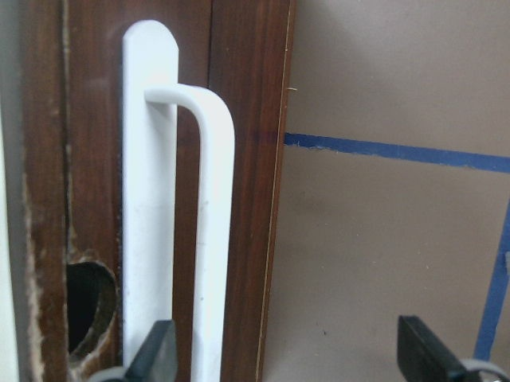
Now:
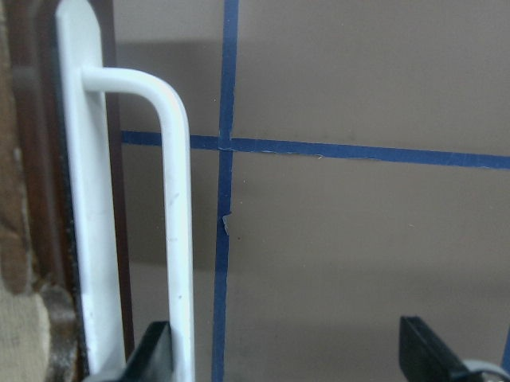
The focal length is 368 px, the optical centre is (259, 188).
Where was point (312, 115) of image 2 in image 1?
out of view
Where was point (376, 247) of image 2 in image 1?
out of view
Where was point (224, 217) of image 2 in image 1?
[506, 253]
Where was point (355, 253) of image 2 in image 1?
out of view
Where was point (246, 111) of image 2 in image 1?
out of view
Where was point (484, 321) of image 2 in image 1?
out of view
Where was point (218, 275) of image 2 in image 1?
[486, 319]
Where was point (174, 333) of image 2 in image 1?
moved
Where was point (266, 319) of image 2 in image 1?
out of view
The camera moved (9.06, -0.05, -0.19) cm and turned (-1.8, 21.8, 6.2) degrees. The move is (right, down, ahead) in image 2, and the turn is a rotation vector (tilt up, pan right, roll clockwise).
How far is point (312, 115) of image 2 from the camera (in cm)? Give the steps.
Same point in image 1: out of view, so can't triangulate
Depth: about 26.5 cm
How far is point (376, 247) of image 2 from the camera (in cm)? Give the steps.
Same point in image 1: out of view, so can't triangulate
Depth: about 28.4 cm
